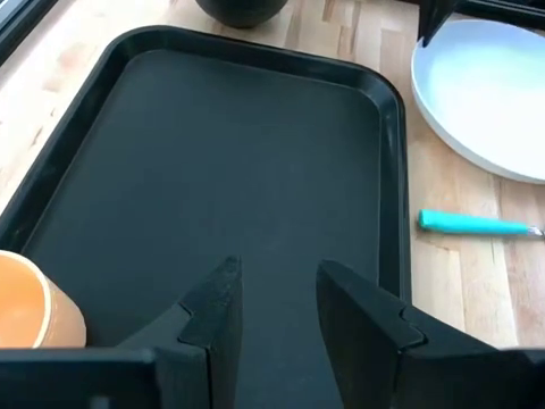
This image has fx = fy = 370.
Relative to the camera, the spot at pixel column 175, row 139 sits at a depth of 39 centimeters.
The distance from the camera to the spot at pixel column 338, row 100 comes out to 45 centimeters.
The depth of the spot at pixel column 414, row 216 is 38 centimeters.
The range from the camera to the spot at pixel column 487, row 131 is 46 centimeters.
